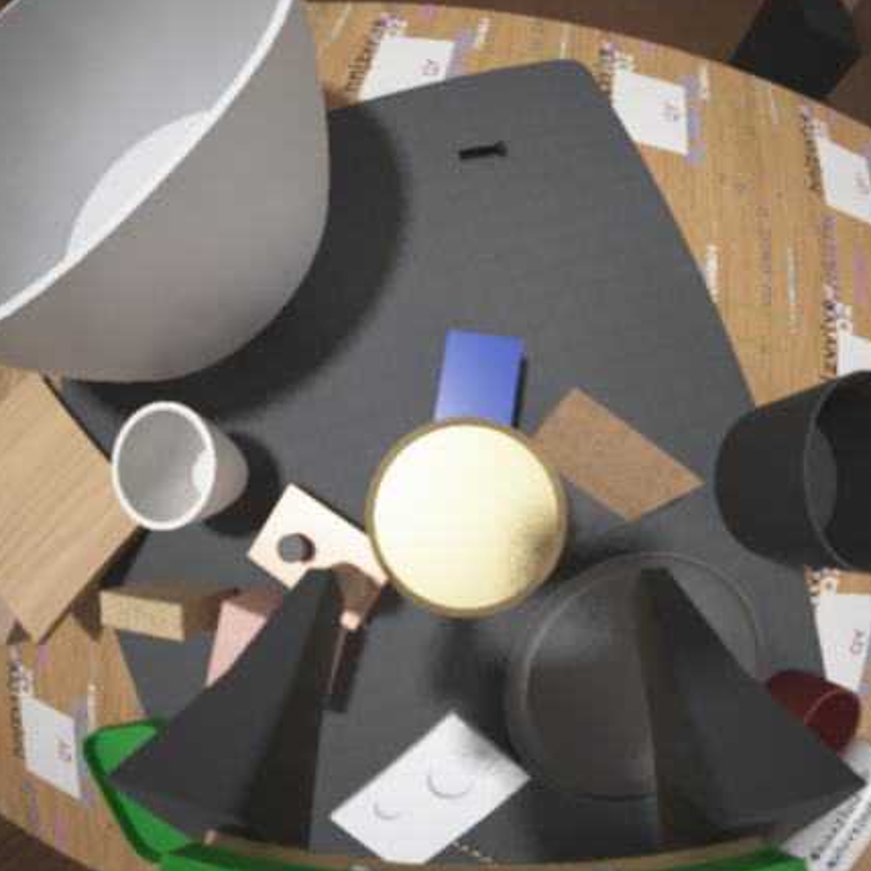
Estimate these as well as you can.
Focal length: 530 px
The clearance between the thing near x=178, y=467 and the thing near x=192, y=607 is 35 millimeters.
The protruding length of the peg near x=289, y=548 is 15 millimeters.
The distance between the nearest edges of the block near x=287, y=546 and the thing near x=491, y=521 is 7 millimeters.
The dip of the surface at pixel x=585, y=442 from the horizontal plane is 72 degrees.
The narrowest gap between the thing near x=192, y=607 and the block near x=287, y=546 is 28 millimeters.
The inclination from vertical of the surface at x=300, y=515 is 90 degrees.
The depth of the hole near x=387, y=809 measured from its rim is 5 millimeters.
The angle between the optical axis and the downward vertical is 8 degrees.
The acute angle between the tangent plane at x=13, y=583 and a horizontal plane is 23 degrees.
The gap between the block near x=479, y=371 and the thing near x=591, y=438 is 12 millimeters.
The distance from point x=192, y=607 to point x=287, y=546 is 58 millimeters.
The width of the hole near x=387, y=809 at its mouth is 16 millimeters.
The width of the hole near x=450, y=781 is 27 millimeters.
